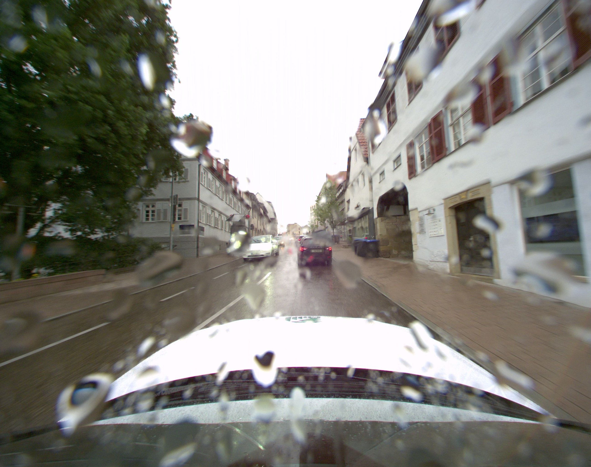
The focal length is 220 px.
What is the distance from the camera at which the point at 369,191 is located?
14633mm

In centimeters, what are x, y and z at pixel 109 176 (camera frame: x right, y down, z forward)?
(-818, -238, 952)

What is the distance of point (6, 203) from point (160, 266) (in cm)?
589

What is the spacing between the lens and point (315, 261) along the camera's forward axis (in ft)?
34.9

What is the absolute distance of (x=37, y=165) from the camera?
6850 mm

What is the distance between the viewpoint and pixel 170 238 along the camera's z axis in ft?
51.4

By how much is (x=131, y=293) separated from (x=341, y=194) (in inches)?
1176

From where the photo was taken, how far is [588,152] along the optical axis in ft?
12.0

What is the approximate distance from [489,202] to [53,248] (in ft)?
51.1

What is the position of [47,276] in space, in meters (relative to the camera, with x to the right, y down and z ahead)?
(-7.18, 1.26, 6.30)

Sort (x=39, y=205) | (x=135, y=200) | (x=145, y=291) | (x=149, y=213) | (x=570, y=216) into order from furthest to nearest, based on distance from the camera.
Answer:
(x=149, y=213) → (x=135, y=200) → (x=39, y=205) → (x=145, y=291) → (x=570, y=216)

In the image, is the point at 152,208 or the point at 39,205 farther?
the point at 152,208

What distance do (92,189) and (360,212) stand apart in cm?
1487

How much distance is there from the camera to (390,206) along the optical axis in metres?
14.1

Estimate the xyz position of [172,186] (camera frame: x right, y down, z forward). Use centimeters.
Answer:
(-915, -324, 1597)

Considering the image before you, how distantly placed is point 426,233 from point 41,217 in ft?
48.4

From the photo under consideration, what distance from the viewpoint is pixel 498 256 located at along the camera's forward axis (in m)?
5.45

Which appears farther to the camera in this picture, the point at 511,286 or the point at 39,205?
the point at 39,205

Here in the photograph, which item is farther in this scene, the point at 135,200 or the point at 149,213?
the point at 149,213

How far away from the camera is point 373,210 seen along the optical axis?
14.1m

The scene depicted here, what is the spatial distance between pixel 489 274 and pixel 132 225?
48.2 feet

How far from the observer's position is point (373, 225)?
14.1 metres

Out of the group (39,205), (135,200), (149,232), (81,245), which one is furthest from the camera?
(149,232)
